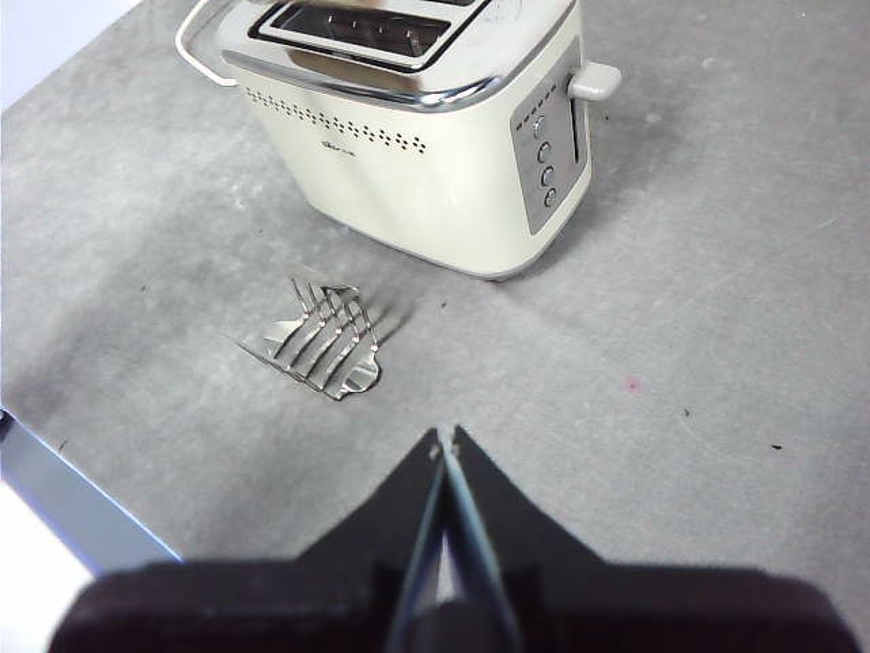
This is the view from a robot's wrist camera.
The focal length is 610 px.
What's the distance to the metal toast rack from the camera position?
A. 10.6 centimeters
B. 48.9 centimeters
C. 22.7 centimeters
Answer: B. 48.9 centimeters
